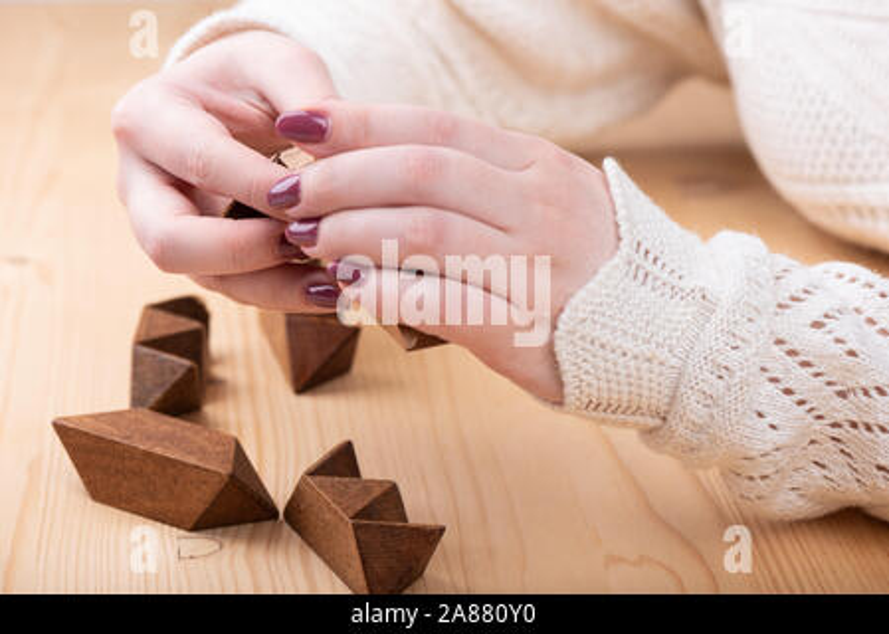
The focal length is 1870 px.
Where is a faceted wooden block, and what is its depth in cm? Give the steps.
Location: (165, 470)
Opposite edges: (56, 432), (276, 508)
Apparent span = sqrt((276 - 56)**2 + (508 - 432)**2) = 233 px
Real span ~ 7.8 cm
Distance from the camera = focal length * real span / apparent span = 1870 * 7.8 / 233 = 62.6 cm
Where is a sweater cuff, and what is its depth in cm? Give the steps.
Location: (634, 317)
Opposite edges: (612, 422), (656, 207)
Apparent span = sqrt((656 - 612)**2 + (422 - 207)**2) = 219 px
Real span ~ 7.1 cm
Distance from the camera = focal length * real span / apparent span = 1870 * 7.1 / 219 = 60.6 cm
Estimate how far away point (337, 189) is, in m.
0.577
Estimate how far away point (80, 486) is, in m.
0.650
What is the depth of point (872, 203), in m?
0.762
